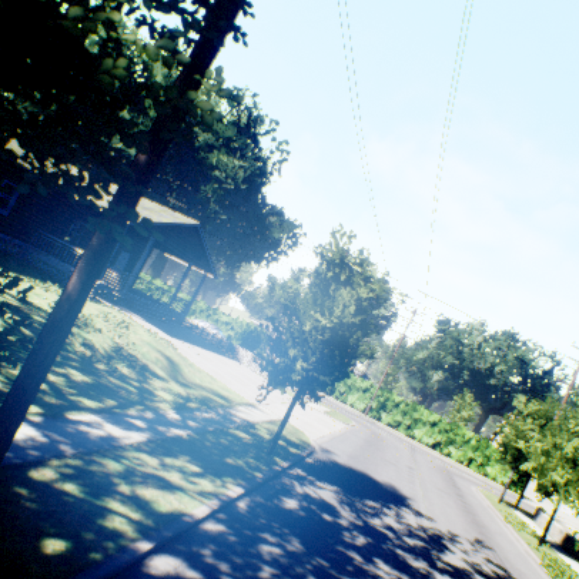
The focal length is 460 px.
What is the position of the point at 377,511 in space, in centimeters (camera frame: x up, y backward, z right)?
(-630, -1256, 248)

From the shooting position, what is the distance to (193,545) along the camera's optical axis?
20.5 ft

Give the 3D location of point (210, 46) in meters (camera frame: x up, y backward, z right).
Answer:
(2.27, -4.43, -0.74)

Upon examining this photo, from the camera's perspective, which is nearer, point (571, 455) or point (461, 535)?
point (461, 535)

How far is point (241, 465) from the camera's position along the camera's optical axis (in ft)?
34.1

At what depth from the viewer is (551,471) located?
19541 millimetres

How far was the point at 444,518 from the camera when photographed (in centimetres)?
1589

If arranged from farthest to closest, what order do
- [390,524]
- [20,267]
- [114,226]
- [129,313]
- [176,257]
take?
[176,257] → [129,313] → [20,267] → [390,524] → [114,226]

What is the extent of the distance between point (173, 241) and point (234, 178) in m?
45.1

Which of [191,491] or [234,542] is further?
[191,491]

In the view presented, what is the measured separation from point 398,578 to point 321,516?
2029mm

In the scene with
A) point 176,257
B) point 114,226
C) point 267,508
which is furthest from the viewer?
point 176,257

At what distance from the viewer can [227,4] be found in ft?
6.92

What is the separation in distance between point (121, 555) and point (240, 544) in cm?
237

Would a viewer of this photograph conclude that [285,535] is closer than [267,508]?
Yes

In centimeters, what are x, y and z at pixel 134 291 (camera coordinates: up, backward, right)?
(-24, -3239, -1094)

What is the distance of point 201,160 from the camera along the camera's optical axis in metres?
73.3

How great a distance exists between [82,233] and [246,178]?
54.2 m

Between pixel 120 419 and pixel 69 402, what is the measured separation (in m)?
1.08

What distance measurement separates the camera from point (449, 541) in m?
13.1

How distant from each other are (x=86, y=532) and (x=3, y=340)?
10.8 ft

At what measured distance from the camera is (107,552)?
16.4 feet

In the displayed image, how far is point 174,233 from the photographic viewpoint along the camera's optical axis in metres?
27.6
